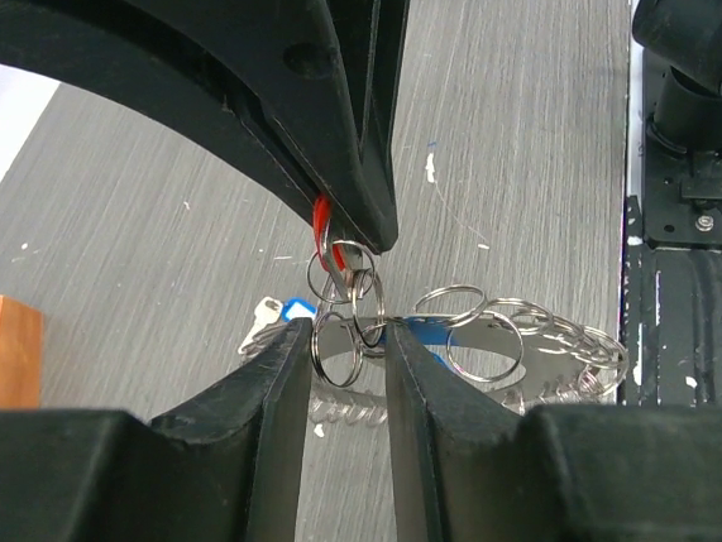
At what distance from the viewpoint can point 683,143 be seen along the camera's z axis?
1.160ft

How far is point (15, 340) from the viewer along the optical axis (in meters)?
0.447

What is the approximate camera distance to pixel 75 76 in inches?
3.02

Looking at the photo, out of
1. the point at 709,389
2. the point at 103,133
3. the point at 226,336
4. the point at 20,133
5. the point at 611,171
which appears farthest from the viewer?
the point at 20,133

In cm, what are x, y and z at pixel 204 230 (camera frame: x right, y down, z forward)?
(-15.2, -3.9, 47.9)

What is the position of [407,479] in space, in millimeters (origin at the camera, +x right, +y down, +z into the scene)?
(8, 35, 84)

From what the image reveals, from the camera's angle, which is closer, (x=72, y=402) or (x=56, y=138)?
(x=72, y=402)

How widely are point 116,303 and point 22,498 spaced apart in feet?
1.607

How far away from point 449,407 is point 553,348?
0.283 feet

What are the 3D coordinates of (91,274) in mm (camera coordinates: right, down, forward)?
(-275, 4, 498)

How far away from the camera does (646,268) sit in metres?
0.342

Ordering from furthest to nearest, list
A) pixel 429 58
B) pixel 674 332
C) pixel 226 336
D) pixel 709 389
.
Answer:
pixel 429 58 → pixel 226 336 → pixel 674 332 → pixel 709 389

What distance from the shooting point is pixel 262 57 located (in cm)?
7.7

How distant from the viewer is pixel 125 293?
1.551 feet

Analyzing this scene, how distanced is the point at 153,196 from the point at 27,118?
1.009ft

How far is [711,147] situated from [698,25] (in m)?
0.112

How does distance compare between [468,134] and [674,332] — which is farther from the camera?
[468,134]

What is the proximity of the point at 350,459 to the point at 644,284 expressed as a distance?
9.22 inches

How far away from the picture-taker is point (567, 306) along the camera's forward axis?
0.347 m

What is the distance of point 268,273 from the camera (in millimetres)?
434

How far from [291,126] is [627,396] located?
0.986ft

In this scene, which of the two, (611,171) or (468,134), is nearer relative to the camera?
(611,171)

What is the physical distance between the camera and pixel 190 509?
0.048 meters
